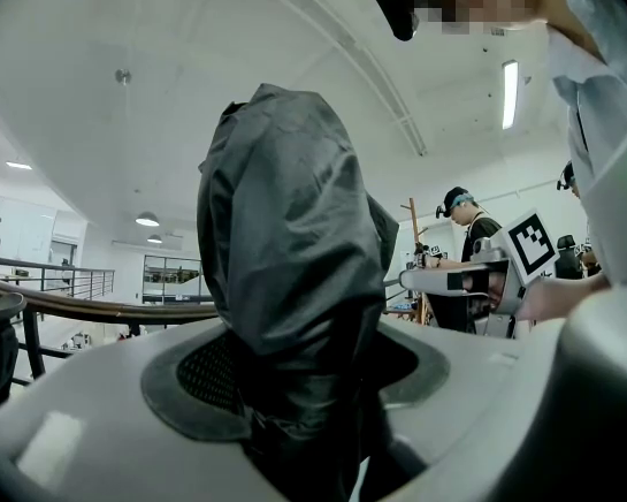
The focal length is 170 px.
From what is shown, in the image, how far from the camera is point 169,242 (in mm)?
4989

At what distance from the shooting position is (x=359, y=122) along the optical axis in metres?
2.60

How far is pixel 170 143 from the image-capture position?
7.620 ft

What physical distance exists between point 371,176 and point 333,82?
103.20 inches

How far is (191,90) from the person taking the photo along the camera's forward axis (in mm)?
1538

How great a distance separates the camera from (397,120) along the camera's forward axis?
2.31 metres

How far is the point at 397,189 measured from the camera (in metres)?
3.78

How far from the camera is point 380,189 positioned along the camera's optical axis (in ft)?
13.13

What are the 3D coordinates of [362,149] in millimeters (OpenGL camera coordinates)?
(1110, 2190, -3343)

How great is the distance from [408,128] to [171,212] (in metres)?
6.86

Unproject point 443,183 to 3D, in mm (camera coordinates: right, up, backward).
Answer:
(2894, 1404, -3191)

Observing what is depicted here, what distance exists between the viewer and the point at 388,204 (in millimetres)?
3922

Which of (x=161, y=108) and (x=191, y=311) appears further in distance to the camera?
(x=161, y=108)

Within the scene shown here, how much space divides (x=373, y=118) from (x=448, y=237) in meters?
4.50

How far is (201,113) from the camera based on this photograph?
197.6cm

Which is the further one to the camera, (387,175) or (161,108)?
(387,175)

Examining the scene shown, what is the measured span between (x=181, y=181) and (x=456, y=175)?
6.47 metres

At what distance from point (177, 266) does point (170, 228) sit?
1381 millimetres

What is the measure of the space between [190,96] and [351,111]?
260.4 centimetres

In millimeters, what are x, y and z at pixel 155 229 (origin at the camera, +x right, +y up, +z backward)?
(-5266, 589, -4507)

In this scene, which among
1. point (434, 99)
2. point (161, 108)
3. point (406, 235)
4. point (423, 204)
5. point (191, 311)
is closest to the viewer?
point (191, 311)

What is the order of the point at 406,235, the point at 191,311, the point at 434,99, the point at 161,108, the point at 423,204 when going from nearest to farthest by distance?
1. the point at 191,311
2. the point at 161,108
3. the point at 434,99
4. the point at 423,204
5. the point at 406,235

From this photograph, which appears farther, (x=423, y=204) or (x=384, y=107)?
(x=423, y=204)
